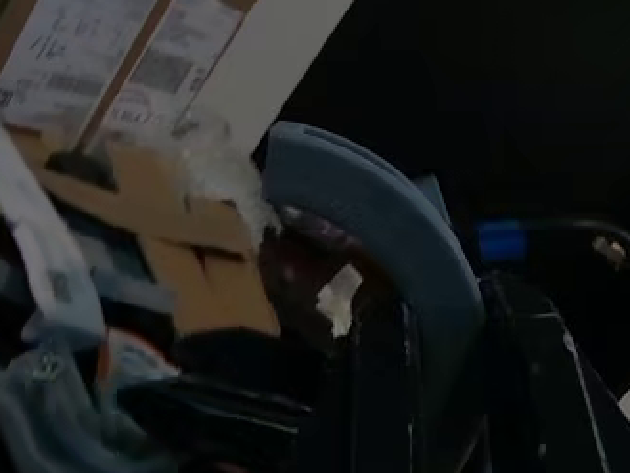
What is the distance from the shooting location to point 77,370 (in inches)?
12.77

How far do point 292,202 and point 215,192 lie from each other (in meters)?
0.445

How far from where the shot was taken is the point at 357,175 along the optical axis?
97 millimetres

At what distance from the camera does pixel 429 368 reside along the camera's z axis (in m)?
0.100

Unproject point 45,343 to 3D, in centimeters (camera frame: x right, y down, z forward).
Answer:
(-10.8, 4.3, 32.4)

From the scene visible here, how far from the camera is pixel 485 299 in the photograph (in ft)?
0.327

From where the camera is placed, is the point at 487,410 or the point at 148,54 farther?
the point at 148,54

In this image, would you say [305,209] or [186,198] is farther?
[186,198]

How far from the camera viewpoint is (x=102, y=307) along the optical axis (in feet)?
1.249

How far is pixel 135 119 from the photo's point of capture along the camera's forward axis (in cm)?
59.5

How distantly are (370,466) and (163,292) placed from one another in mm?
366

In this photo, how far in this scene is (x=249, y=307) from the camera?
475 millimetres

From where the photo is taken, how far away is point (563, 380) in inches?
3.15

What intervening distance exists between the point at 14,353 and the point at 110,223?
0.438 ft

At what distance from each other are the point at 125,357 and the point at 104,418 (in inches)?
2.02

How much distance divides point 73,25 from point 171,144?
174 mm

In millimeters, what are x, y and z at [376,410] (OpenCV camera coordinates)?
(6, 17, 78)

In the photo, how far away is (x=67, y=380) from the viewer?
1.030ft

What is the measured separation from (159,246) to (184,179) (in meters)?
0.083

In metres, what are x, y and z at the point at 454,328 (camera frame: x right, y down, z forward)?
(0.018, 0.012, 0.098)
